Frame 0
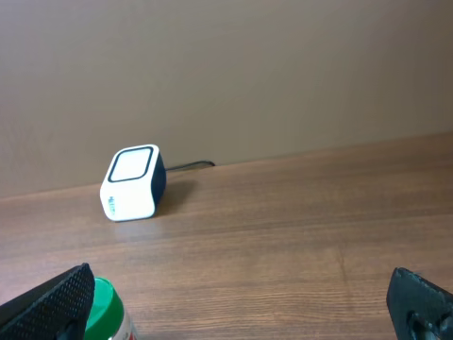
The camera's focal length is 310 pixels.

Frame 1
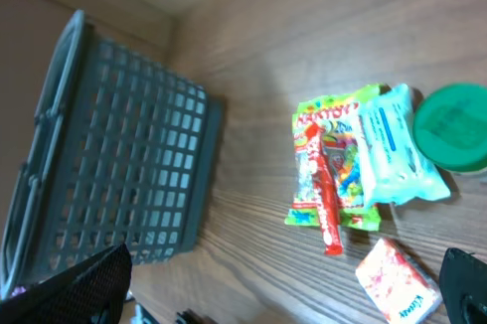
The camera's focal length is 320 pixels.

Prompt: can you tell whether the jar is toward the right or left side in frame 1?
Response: Right.

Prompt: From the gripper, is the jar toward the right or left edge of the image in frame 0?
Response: Left.

